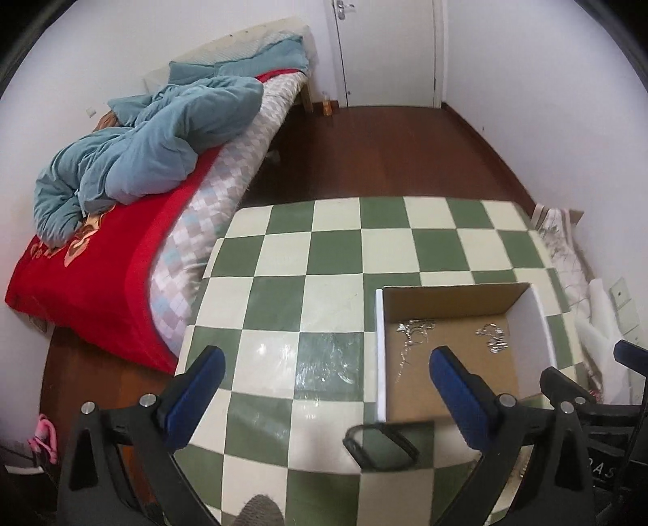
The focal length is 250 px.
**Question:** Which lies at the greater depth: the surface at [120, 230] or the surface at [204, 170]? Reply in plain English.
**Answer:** The surface at [204, 170], by depth.

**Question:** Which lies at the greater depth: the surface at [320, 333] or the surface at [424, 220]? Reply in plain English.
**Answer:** The surface at [424, 220], by depth.

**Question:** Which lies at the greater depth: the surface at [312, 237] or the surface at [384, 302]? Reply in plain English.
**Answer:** The surface at [312, 237], by depth.

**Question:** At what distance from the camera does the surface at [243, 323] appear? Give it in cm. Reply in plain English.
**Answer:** It's 30.5 cm away.

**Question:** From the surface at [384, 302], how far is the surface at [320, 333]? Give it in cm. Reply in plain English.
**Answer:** 8.7 cm

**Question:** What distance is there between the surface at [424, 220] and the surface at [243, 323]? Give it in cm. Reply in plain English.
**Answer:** Close to 30.8 cm.

